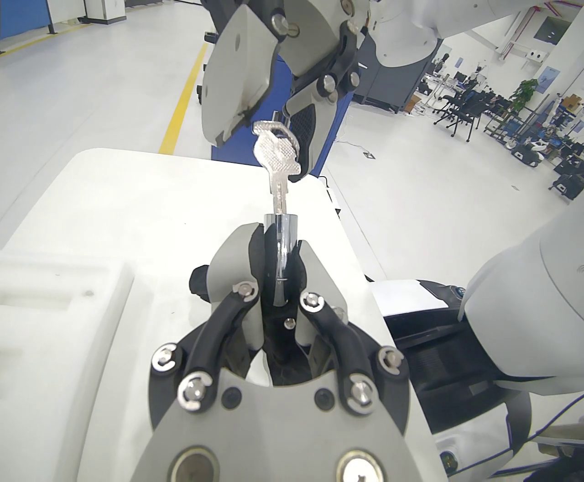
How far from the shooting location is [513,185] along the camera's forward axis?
10.631ft

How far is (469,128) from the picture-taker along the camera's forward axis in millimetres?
4810

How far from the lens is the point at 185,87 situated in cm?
249.0

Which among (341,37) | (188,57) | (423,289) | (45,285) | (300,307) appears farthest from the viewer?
(188,57)

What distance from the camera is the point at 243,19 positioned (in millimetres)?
80

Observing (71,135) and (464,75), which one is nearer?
(71,135)

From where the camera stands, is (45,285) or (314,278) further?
(45,285)

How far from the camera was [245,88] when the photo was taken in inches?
3.33

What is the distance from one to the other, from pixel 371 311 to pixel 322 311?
13.35 inches

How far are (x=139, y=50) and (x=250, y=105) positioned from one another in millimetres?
4729

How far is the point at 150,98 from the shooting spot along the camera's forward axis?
2094mm

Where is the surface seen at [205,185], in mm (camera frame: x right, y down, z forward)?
(-167, -134, 492)

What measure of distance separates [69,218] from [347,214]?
1.634 meters

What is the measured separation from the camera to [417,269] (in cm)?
148.0

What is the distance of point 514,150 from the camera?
15.115 ft

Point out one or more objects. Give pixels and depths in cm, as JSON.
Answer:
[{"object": "silver key", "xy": [275, 154], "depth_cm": 12.2}, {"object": "lock", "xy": [284, 228], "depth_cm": 11.5}]

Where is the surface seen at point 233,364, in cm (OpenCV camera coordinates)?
(-1.7, 4.3, 7.9)
